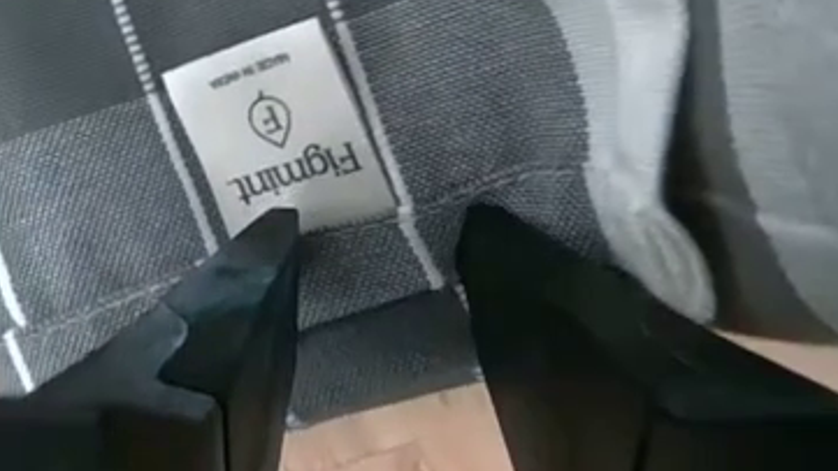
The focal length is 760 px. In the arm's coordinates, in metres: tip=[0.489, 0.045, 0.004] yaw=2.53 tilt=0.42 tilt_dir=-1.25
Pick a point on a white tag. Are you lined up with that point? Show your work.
White tag: pixel (263, 103)
Where the gripper would land: (390, 253)
Error right in the image ≈ -0.017 m
Error up in the image ≈ 0.021 m
Image right, in the arm's axes = (cos(yaw), sin(yaw)) = (cos(2.53), sin(2.53)) = (-0.819, 0.574)
Image up, in the arm's axes = (-sin(yaw), cos(yaw)) = (-0.574, -0.819)
Move = error right × image right + error up × image up = -0.017 × (-0.819, 0.574) + 0.021 × (-0.574, -0.819) = (0.002, -0.027) m
Goal = tip + move = (0.489, 0.045) + (0.002, -0.027) = (0.491, 0.018) m
Distance to move = √(0.002² + (-0.027)²) = 0.027 m
Lined up (within 0.02 m)? 0.027 ≥ 0.02, so no
